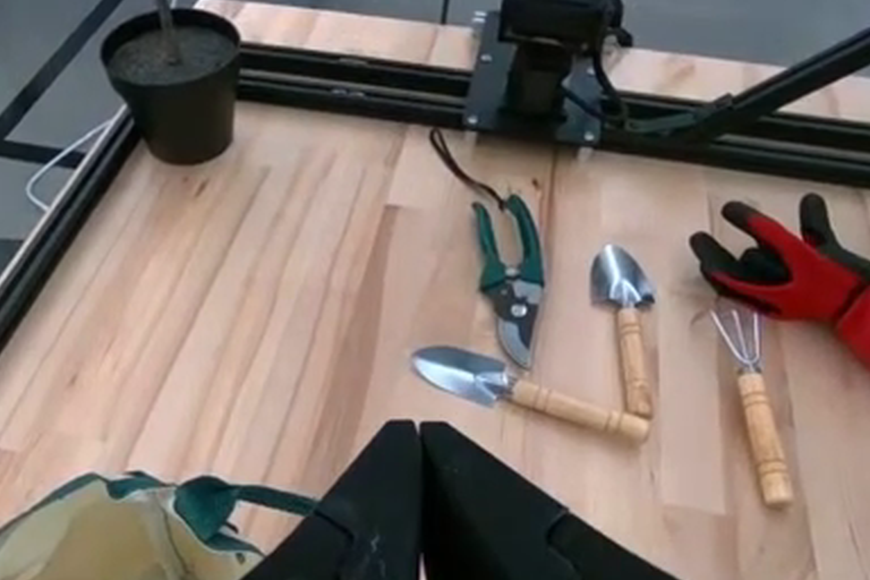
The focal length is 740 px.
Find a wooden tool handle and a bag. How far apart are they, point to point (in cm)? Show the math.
Wooden tool handle: at (773, 481), depth ~ 46.9 cm
Bag: at (130, 538), depth ~ 33.6 cm
Difference in the image plane ~ 37.3 cm
Depth difference = 46.9 - 33.6 = 13.3 cm
Total distance = sqrt(difference in the image plane**2 + depth difference**2) = sqrt(37.3**2 + 13.3**2) = 39.6 cm
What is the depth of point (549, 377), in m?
0.537
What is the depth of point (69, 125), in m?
2.091
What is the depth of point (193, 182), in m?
0.669
